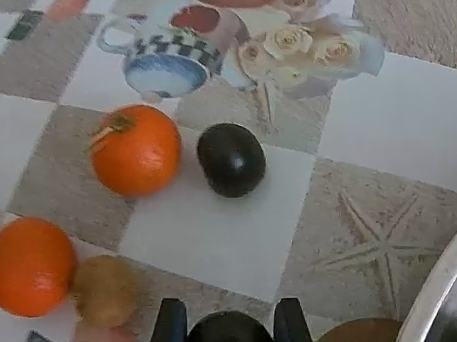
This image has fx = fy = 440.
Q1. i need the depth for the small orange @ x=134, y=149
I need it in cm. Tell me briefly.
A1. Maybe 15.8 centimetres.

Q2. Width of the small orange @ x=134, y=149 please. I need it in cm. Tell me briefly.
A2. Best guess: 3.5 centimetres.

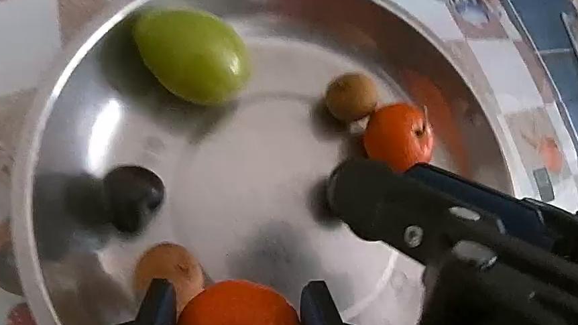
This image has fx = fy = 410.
Q3. i need the depth for the dark round fruit @ x=134, y=189
I need it in cm. Tell me briefly.
A3. Maybe 15.5 centimetres.

Q4. Width of the dark round fruit @ x=134, y=189 please. I need it in cm. Tell me briefly.
A4. Best guess: 2.3 centimetres.

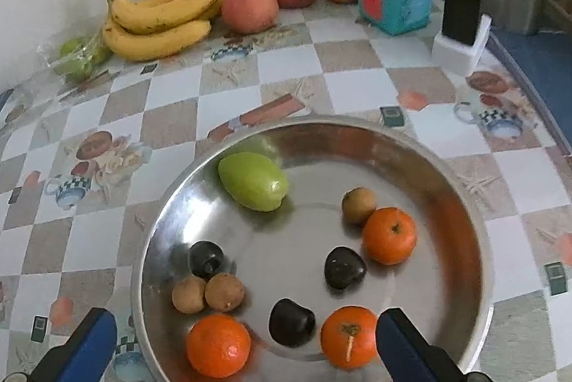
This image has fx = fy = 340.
Q5. i need the depth for the orange @ x=219, y=342
I need it in cm. Tell me briefly.
A5. Maybe 18.6 centimetres.

Q6. Width of the small brown fruit @ x=225, y=293 please. I need it in cm. Tell me briefly.
A6. Best guess: 2.6 centimetres.

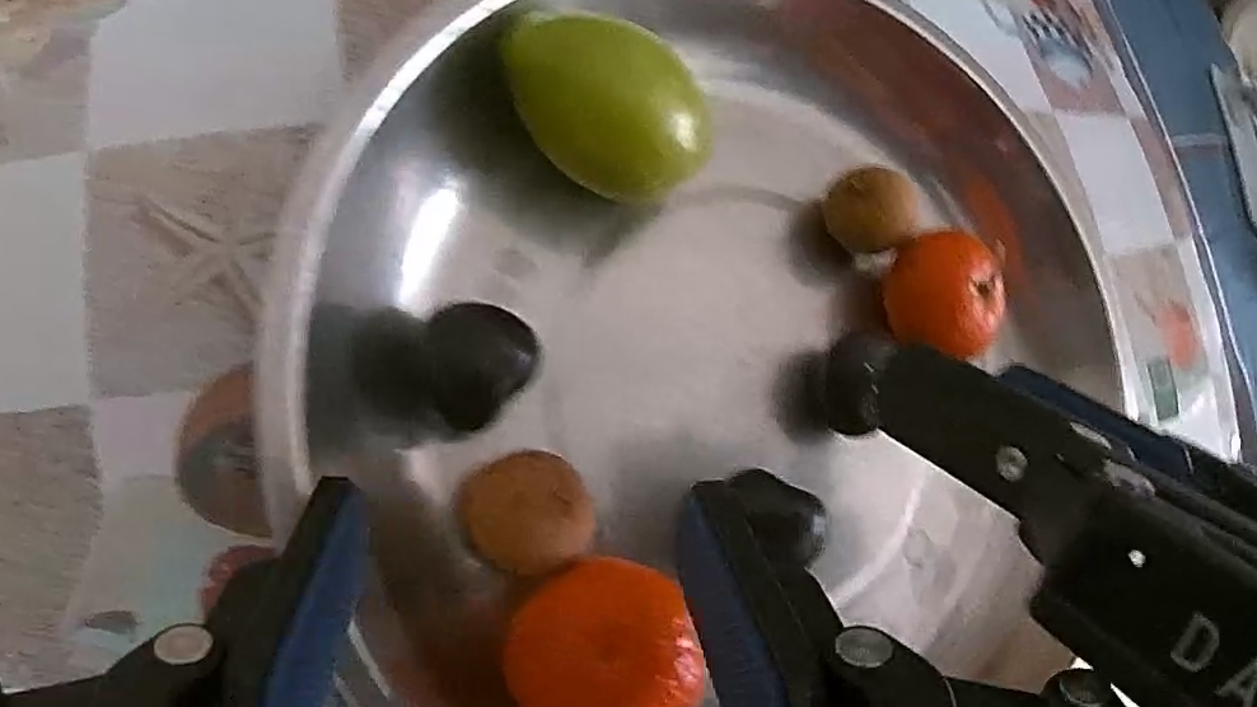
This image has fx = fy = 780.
Q7. i need the depth for the small brown fruit @ x=870, y=207
I need it in cm. Tell me briefly.
A7. Maybe 18.9 centimetres.

